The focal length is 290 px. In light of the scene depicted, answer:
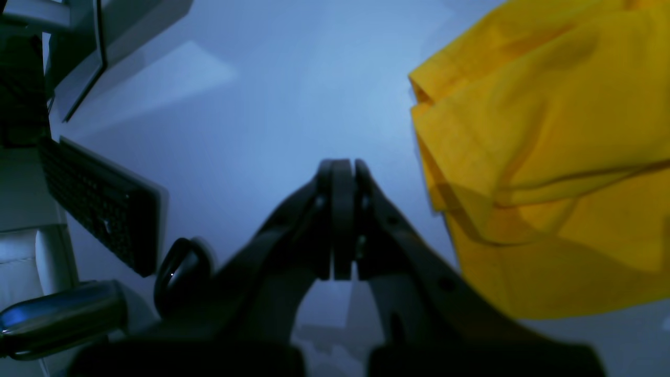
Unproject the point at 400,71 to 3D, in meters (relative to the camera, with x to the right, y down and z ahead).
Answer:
(0.039, -0.079, 0.187)

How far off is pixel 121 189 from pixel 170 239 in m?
0.088

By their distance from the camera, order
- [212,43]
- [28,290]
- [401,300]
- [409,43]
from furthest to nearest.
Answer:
[28,290] → [212,43] → [409,43] → [401,300]

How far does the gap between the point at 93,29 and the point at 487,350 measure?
0.642m

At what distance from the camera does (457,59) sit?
15.5 centimetres

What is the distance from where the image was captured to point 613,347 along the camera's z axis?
0.454 ft

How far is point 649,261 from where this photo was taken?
0.417 feet

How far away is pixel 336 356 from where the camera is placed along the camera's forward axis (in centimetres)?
23.7

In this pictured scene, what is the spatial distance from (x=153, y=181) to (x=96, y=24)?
0.948 ft

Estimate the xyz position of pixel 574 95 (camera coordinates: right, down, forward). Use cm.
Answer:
(10.4, -4.3, 12.5)

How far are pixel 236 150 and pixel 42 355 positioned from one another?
45.0 cm

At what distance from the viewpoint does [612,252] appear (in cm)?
13.4

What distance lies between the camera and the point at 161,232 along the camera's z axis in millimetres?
381

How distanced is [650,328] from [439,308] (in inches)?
5.88

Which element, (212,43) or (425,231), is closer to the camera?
(425,231)

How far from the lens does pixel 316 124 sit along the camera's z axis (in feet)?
0.743

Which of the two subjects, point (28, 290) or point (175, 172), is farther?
point (28, 290)

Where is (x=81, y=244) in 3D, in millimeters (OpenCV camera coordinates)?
(-545, 112, 590)

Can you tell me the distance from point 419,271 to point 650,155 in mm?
123

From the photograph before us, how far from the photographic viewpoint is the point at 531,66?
0.128 metres

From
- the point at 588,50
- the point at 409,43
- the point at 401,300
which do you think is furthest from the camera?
the point at 409,43

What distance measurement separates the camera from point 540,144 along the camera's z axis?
13.2 centimetres

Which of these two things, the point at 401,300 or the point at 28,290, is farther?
the point at 28,290
